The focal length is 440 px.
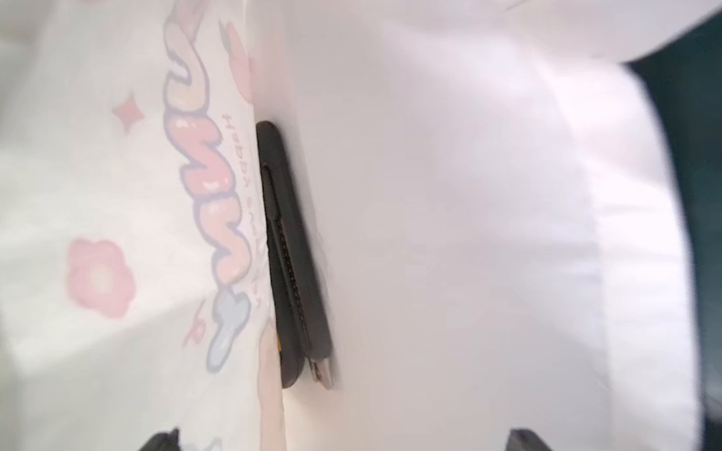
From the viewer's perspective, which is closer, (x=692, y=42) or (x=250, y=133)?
(x=692, y=42)

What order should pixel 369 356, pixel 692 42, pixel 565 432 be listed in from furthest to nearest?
pixel 369 356
pixel 565 432
pixel 692 42

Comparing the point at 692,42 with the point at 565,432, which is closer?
the point at 692,42

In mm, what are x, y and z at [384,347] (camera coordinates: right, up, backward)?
(12, -60, -240)

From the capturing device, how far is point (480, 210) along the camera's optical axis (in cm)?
18.6

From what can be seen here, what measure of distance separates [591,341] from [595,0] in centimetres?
10.7

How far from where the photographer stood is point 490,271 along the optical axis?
0.189 metres

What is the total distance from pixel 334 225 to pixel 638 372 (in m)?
0.149

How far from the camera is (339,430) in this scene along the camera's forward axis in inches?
11.07

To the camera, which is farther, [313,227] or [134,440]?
[313,227]

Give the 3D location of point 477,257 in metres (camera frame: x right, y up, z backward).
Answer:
(0.048, -0.012, -0.192)

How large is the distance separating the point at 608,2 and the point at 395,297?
0.143m

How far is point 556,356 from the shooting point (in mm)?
176

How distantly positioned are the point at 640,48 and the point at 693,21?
13 millimetres

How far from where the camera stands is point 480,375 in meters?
0.200

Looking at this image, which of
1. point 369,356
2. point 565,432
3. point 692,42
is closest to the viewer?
point 692,42

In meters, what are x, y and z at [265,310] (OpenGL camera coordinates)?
(-0.056, -0.046, -0.255)

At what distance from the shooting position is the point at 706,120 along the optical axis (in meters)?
0.134

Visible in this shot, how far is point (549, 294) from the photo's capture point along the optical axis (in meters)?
0.173

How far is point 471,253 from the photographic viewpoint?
193 mm

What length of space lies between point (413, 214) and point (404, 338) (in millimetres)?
62

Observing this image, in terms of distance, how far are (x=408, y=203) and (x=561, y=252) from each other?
0.068m

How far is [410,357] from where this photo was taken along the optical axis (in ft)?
0.748
